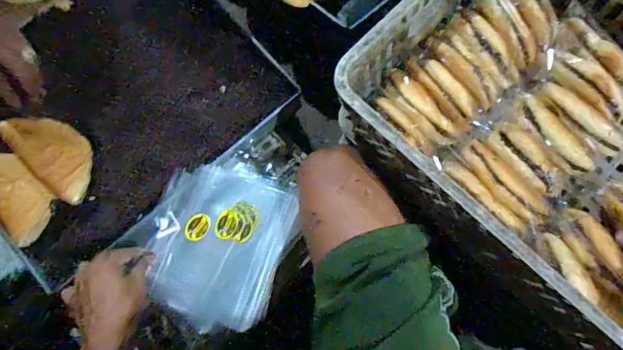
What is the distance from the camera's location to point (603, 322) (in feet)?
1.329

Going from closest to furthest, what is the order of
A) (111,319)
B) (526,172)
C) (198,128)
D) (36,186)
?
(111,319) < (526,172) < (36,186) < (198,128)

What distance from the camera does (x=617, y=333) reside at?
1.314 feet

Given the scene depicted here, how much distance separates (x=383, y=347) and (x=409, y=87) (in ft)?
1.133

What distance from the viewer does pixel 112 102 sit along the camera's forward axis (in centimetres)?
64.4

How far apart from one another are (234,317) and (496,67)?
1.715 feet

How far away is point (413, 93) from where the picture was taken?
1.859ft

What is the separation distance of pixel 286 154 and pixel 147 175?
0.221 metres

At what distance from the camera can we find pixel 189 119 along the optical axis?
682 mm

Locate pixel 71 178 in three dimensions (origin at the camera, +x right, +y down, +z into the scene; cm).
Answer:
(-34.3, 0.4, 61.4)

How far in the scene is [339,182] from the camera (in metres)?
0.541

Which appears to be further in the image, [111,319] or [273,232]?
[273,232]

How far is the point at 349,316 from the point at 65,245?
0.421 meters

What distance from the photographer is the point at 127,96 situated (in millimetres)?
651

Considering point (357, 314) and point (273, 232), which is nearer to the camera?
point (357, 314)

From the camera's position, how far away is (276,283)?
0.593m

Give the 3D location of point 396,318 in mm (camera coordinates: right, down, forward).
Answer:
(103, 172, 486)

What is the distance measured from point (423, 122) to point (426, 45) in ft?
0.491

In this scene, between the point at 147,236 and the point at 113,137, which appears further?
the point at 113,137

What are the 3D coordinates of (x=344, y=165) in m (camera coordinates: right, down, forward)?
(0.046, -0.014, 0.544)

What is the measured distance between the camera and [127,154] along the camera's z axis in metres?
0.650

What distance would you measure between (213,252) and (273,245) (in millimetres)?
86

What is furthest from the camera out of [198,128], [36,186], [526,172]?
[198,128]
